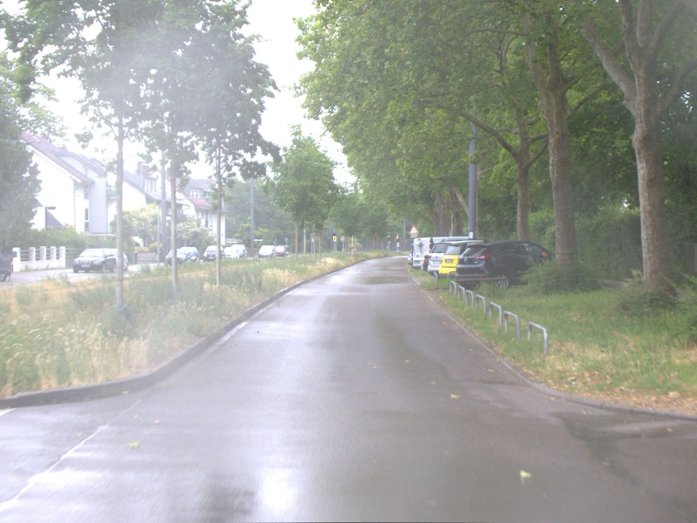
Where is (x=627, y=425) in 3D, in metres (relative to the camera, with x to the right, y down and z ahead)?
(2.58, 1.51, 13.79)

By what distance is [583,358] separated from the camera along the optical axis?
19554mm

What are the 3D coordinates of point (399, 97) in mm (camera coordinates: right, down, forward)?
(1662, -5306, 48692)

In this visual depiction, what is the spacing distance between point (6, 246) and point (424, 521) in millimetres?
7206

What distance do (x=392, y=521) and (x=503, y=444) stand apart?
386 centimetres

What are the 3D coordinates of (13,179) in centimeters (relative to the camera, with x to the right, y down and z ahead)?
(-322, -78, 1435)

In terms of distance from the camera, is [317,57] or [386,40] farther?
[317,57]

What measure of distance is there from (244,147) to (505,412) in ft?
66.9

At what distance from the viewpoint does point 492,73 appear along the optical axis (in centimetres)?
4473

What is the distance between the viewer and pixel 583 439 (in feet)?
41.5

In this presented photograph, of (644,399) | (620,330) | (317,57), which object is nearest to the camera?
(644,399)

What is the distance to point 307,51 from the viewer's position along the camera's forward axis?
168 ft

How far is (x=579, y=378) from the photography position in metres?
17.8

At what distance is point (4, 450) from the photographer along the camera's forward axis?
562 inches

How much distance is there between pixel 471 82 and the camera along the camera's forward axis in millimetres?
39298

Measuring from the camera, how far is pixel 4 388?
14336mm

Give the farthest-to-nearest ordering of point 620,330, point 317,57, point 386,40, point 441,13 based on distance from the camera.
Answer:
1. point 317,57
2. point 386,40
3. point 441,13
4. point 620,330

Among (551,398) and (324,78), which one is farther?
(324,78)

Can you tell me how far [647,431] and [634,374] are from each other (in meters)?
4.06

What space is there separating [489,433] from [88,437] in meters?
4.03

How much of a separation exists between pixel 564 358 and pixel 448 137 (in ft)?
123

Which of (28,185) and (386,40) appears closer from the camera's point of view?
(28,185)

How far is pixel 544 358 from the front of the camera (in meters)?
20.3
